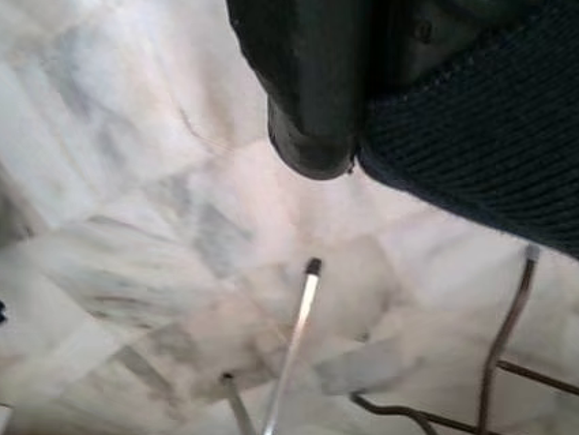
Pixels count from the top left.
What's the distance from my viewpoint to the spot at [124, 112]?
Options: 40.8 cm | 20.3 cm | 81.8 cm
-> 81.8 cm
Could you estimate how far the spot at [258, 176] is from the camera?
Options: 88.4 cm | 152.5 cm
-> 88.4 cm
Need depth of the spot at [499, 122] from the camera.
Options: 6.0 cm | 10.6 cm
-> 6.0 cm
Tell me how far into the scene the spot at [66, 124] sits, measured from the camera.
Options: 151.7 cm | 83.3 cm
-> 83.3 cm
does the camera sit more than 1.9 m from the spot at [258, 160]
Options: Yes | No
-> No
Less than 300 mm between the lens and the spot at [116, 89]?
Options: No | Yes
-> No
